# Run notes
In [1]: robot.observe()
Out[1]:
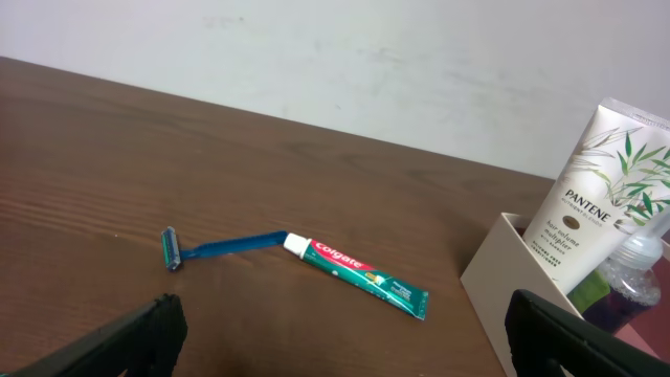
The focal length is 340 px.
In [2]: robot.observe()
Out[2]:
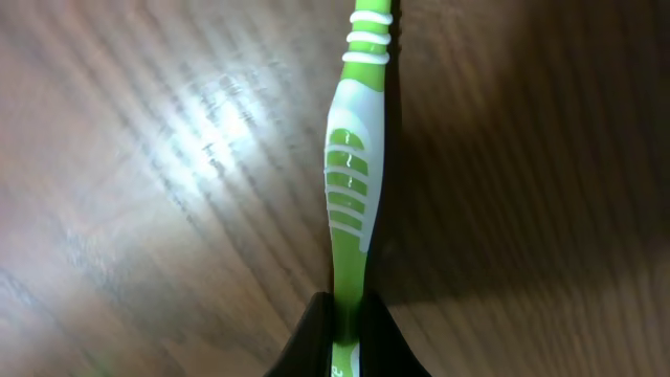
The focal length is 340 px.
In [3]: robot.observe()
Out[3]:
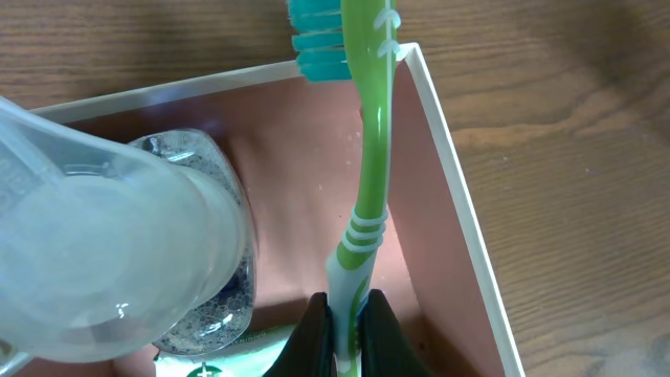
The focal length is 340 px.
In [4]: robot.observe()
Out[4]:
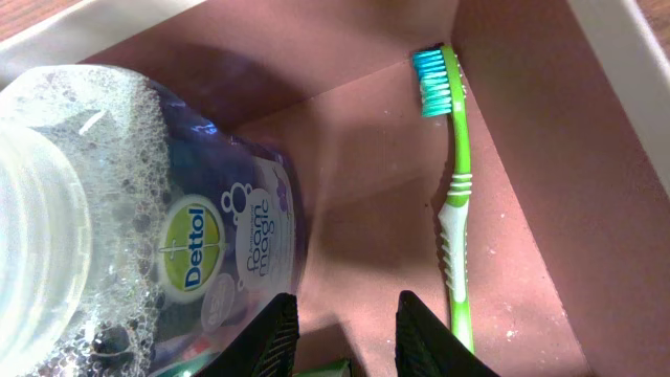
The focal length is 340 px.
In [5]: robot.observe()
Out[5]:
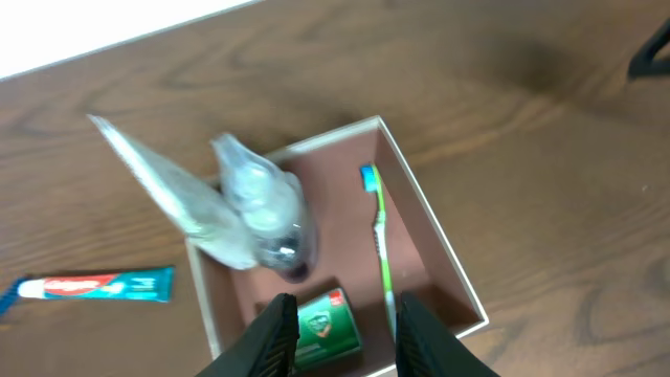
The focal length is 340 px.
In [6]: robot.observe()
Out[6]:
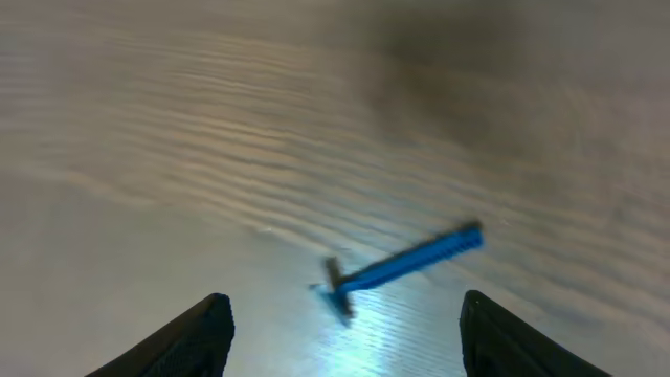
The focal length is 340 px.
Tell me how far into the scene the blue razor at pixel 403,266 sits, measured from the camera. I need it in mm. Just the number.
231
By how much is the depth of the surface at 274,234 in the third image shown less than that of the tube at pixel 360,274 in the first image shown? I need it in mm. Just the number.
96
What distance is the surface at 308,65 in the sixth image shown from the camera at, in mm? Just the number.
239
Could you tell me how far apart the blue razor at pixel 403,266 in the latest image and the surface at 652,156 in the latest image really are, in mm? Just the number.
159
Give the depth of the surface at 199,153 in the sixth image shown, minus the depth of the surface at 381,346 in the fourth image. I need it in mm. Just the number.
119
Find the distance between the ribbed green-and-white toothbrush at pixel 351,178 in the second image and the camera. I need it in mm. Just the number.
78
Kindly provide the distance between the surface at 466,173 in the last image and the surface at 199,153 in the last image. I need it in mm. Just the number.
196
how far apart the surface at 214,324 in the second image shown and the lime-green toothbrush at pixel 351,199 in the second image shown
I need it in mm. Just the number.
68
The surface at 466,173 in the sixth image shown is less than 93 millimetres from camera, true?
no
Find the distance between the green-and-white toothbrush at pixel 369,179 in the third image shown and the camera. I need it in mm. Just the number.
72
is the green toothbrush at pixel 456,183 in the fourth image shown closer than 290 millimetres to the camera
yes
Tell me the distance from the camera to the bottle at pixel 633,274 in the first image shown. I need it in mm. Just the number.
254
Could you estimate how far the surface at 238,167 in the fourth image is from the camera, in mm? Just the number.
100
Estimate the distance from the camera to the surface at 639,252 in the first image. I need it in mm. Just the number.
247
